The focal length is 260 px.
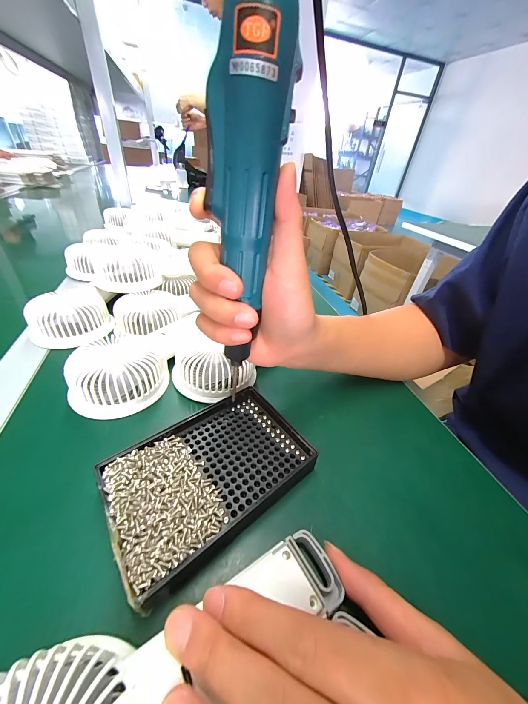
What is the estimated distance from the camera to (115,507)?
0.516ft

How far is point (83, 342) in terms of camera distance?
0.994 feet

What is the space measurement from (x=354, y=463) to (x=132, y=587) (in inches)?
6.72

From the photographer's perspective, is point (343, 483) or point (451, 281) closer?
point (343, 483)

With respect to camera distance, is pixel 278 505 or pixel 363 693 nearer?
pixel 363 693

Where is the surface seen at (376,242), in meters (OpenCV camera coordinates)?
(0.879, -0.852, 2.004)

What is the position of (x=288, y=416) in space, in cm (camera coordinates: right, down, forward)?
(2.5, 6.5, 25.7)

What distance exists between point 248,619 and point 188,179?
1.690 metres

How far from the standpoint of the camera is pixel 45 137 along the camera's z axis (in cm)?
159.1

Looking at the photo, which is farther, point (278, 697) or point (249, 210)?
point (249, 210)

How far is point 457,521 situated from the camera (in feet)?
0.597

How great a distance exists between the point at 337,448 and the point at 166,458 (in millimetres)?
144

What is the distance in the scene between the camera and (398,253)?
6.110 feet

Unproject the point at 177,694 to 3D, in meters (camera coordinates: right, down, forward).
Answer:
(-0.032, 0.129, 0.097)

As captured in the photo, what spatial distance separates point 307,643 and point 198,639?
44mm

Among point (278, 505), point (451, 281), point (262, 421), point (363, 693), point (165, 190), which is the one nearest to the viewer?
point (363, 693)

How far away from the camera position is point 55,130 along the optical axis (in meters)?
1.559

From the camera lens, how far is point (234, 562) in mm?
163

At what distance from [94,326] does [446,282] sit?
0.402 metres

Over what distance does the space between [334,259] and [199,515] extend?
2563 mm

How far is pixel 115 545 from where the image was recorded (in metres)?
0.144

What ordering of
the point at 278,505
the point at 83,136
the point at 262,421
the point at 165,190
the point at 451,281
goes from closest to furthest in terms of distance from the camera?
the point at 278,505, the point at 262,421, the point at 451,281, the point at 165,190, the point at 83,136

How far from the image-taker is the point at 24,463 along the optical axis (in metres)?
0.218
